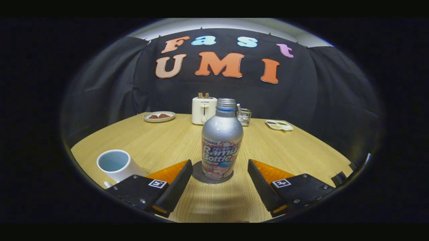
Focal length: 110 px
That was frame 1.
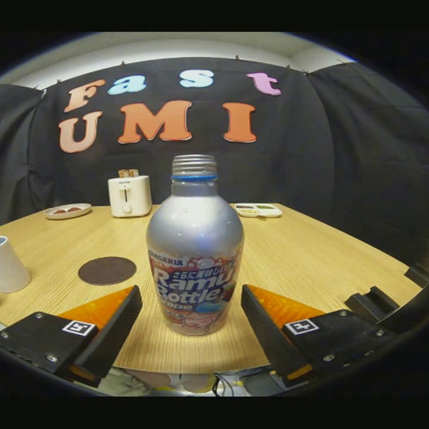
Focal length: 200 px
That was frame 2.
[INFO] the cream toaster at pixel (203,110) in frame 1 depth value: 494 mm
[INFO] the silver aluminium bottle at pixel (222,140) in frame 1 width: 57 mm
